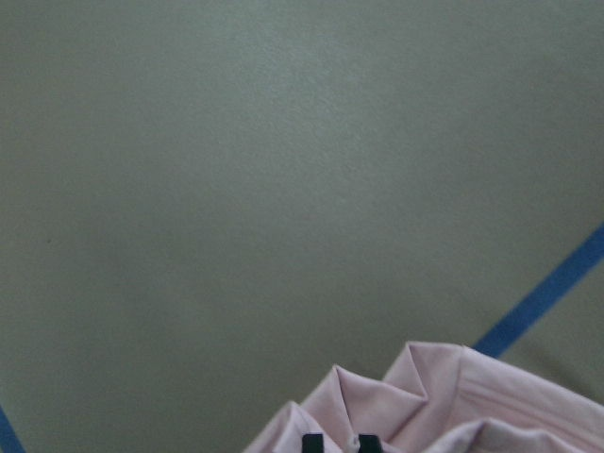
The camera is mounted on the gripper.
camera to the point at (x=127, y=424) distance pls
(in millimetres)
The point at (x=127, y=424) sits about 206 millimetres away.
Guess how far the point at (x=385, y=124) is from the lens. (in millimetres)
Depth: 215 millimetres.
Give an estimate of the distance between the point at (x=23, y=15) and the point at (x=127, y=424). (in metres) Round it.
My estimate is 0.26 metres.
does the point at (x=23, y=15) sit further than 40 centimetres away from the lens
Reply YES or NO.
NO
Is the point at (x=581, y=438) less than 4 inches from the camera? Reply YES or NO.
NO
